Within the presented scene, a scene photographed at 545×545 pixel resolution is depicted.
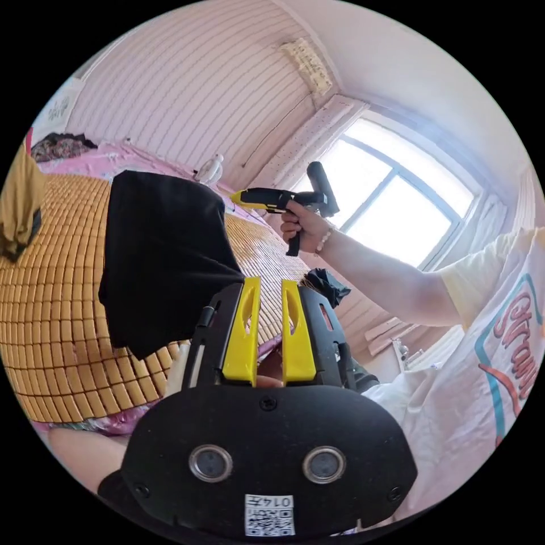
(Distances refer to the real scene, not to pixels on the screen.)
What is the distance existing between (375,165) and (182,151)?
2319mm

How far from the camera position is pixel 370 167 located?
1565 millimetres

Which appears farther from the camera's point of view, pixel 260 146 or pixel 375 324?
pixel 260 146

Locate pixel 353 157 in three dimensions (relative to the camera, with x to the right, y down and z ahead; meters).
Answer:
(1.084, -1.653, 1.666)

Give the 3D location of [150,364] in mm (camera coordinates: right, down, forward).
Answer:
(-199, 139, 185)

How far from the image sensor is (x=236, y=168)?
5.828ft

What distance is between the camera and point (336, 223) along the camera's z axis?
72.12 inches

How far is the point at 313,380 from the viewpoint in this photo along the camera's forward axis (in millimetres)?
60

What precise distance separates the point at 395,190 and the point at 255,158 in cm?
183.3

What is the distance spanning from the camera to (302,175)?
174.0 cm

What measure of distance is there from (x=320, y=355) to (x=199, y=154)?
2.089 metres

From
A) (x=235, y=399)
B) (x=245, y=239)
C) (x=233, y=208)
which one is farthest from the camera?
(x=233, y=208)

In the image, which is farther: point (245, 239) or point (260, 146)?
point (260, 146)

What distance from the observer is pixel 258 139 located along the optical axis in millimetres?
1589

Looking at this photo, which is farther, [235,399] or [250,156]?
[250,156]

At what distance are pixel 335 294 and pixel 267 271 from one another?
1.426 ft

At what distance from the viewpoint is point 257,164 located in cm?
191.6

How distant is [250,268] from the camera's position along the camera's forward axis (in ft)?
2.115

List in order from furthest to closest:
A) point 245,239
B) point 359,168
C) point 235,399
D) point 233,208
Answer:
point 359,168 → point 233,208 → point 245,239 → point 235,399

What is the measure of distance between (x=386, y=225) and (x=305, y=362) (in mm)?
1980

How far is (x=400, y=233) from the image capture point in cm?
139.0

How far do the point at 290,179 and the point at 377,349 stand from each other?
6.875 feet

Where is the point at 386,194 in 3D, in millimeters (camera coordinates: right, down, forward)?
(1316, -980, 1454)
